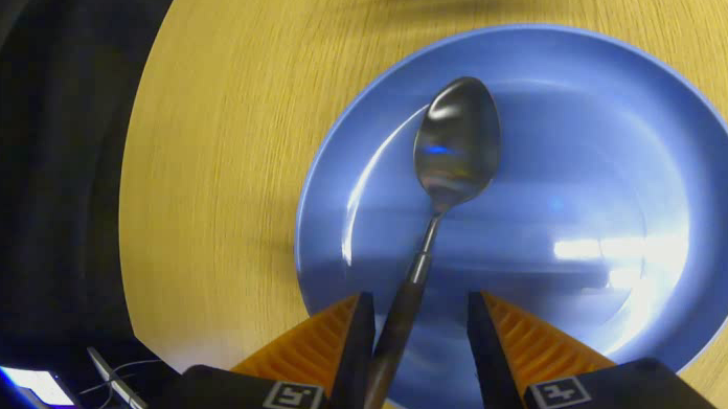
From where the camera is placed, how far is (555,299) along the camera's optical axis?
0.409ft

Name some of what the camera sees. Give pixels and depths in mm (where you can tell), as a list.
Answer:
- lit phone (52, 394)
- round wooden table (246, 91): 221 mm
- blue plate (612, 122): 111 mm
- metal spoon (457, 143): 128 mm

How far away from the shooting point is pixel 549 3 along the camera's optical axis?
129mm

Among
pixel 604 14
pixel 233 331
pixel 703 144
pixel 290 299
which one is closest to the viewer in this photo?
pixel 703 144

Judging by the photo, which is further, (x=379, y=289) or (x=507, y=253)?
(x=379, y=289)

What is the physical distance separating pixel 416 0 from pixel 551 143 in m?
0.125

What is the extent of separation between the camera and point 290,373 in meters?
0.086

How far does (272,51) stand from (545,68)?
0.179 meters

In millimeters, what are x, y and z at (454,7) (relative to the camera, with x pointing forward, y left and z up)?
(153, -46, 123)

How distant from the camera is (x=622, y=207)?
4.40 inches

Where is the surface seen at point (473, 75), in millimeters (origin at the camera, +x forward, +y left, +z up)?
(133, -46, 64)

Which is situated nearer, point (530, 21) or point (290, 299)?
point (530, 21)

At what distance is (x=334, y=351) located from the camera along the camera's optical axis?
0.100 meters

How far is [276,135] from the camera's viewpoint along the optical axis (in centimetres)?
20.4

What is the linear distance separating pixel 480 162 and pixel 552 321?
8.6 centimetres

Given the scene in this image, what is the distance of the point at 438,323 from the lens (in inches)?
5.83

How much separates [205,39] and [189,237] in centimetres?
19.9

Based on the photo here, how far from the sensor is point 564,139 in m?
0.123
